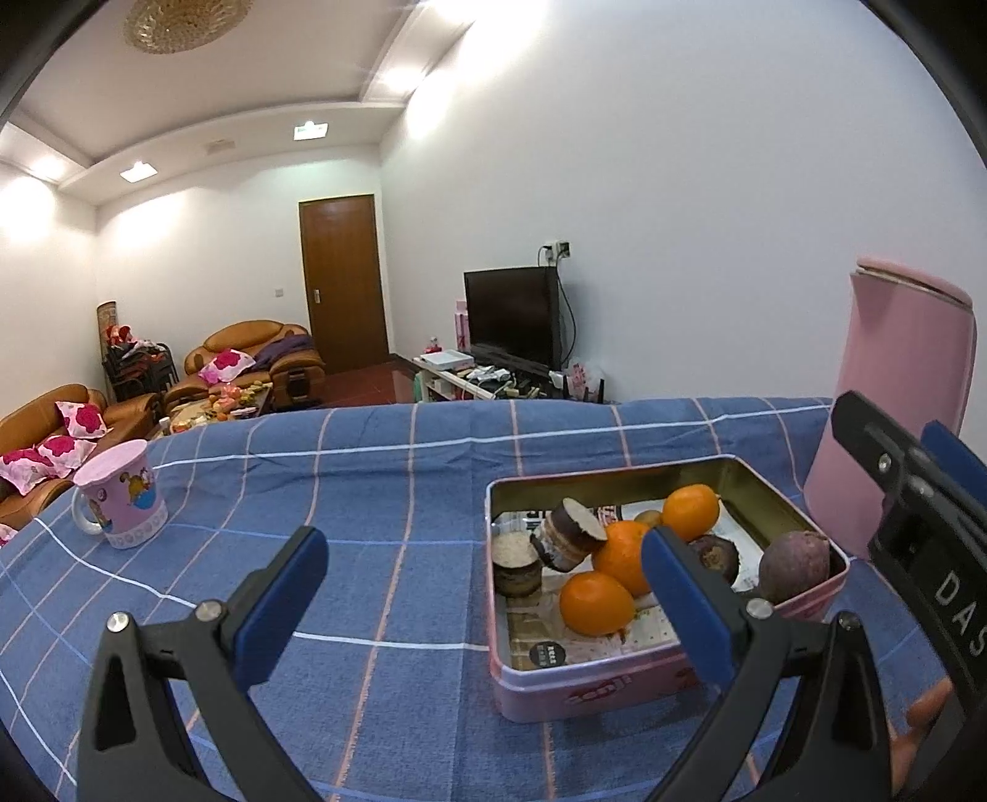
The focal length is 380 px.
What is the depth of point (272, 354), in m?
3.060
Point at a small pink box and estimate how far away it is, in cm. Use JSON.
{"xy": [598, 686], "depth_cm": 11.8}
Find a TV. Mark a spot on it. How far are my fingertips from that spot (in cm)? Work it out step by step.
Where the fingertips would meet: pixel (482, 520), depth ≈ 13.1 cm
TV: pixel (512, 305), depth ≈ 173.0 cm
Forward = object depth − fingertip depth = 173.0 − 13.1 = 159.9 cm
Right of the fingertips ≈ 14.0 cm
Down from the fingertips ≈ -58.7 cm
Total distance = √(forward² + right² + down²) = √(159.9² + 14.0² + (-58.7)²) = 170.9 cm
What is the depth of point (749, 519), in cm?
23.0
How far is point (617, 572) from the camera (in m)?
0.187
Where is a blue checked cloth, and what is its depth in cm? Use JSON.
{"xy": [378, 700], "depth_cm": 14.4}
